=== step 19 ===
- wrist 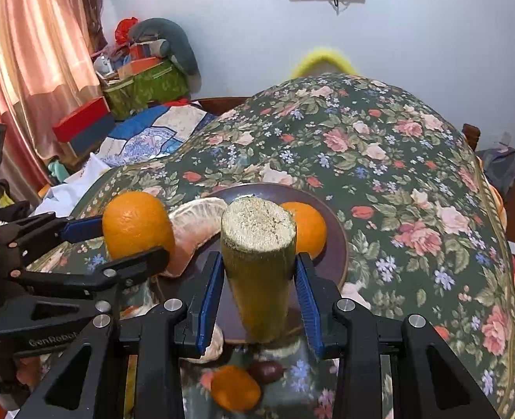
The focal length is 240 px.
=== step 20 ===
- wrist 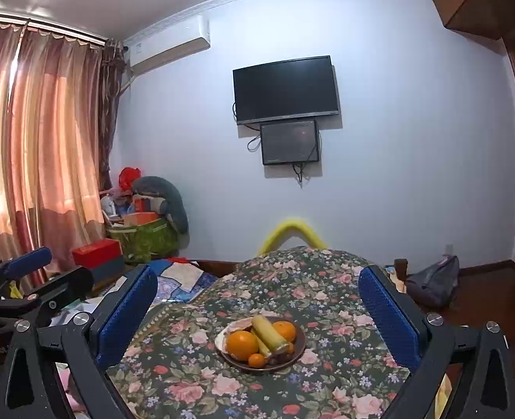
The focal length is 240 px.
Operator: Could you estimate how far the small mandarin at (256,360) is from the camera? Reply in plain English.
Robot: Estimated at 0.410 metres.
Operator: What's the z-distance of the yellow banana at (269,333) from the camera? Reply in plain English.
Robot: 0.455 metres or so.
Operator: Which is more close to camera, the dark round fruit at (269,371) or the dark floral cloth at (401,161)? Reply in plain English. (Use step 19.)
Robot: The dark round fruit.
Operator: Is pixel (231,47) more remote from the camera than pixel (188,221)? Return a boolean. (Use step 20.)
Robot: false
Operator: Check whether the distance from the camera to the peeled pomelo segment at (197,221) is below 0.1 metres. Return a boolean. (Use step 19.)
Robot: false
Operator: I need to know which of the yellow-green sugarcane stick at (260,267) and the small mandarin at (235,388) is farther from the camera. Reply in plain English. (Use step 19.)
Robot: The small mandarin, I'd say.
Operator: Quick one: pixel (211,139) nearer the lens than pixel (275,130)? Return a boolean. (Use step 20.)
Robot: false
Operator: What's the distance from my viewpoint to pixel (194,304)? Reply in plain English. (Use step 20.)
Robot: Close to 0.798 metres.
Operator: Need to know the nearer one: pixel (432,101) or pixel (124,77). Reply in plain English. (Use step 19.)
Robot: Closer: pixel (432,101)
